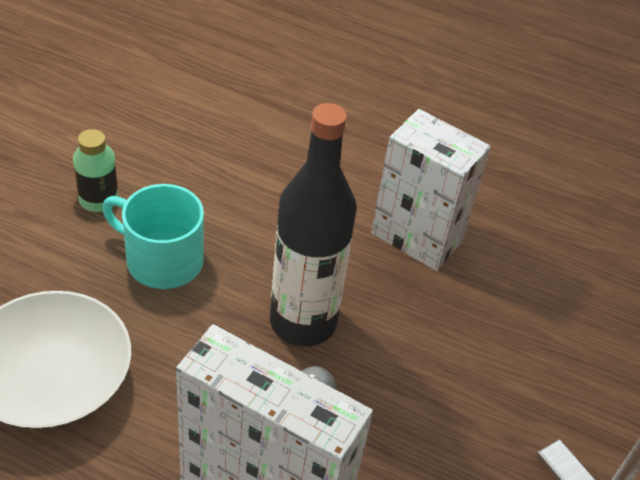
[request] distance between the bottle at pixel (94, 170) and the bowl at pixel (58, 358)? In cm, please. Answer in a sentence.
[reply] From the bottle at pixel (94, 170) to the bowl at pixel (58, 358) it is 22.6 cm.
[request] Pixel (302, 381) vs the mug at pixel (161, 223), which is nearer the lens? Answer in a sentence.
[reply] Between pixel (302, 381) and the mug at pixel (161, 223), the one closer to the camera is pixel (302, 381).
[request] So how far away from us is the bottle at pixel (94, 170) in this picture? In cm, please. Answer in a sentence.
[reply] In camera coordinates, the bottle at pixel (94, 170) has a depth of 110.0 cm.
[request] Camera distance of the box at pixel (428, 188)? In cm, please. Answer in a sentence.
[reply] The camera's distance to the box at pixel (428, 188) comes out to 106.0 cm.
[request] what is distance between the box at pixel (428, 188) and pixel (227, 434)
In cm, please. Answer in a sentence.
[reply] The distance separating the box at pixel (428, 188) and pixel (227, 434) is roughly 39.1 cm.
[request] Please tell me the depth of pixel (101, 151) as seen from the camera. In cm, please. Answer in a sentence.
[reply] Pixel (101, 151) lies at roughly 109.6 cm from the camera.
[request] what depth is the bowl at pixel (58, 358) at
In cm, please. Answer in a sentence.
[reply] Seen from the camera, the bowl at pixel (58, 358) lies at a depth of 100.3 cm.
